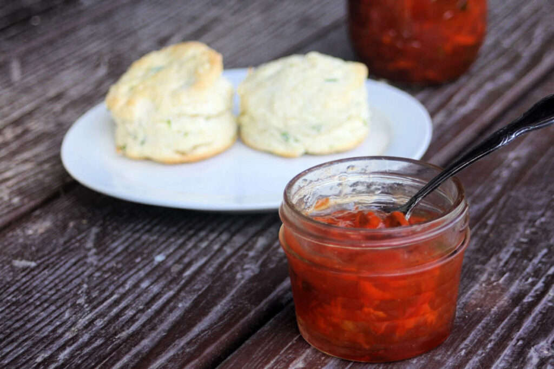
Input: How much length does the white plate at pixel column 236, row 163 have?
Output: 0.175m
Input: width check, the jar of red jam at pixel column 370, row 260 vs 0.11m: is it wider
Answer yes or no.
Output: No
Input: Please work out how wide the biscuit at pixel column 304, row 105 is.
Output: 0.063m
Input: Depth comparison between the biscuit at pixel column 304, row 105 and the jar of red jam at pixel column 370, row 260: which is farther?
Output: The biscuit
